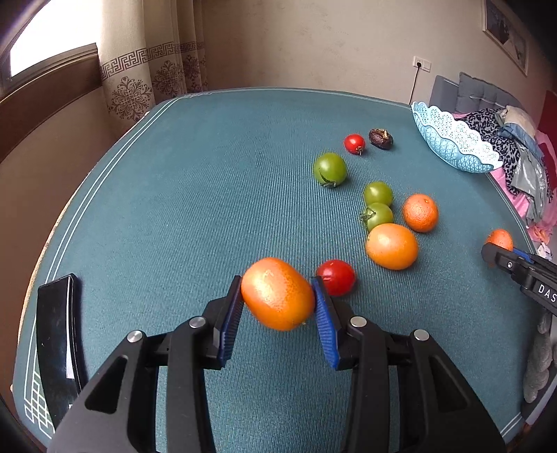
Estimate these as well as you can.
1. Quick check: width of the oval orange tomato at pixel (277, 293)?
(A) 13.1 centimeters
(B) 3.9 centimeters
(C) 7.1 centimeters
(B) 3.9 centimeters
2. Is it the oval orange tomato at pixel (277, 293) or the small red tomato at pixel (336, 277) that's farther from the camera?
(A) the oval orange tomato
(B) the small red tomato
(B) the small red tomato
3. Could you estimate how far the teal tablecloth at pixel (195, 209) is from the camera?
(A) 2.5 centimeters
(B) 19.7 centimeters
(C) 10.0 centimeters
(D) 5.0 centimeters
(B) 19.7 centimeters
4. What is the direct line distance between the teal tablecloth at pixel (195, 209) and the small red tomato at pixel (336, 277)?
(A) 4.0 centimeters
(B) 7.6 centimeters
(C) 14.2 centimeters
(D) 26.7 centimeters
(C) 14.2 centimeters
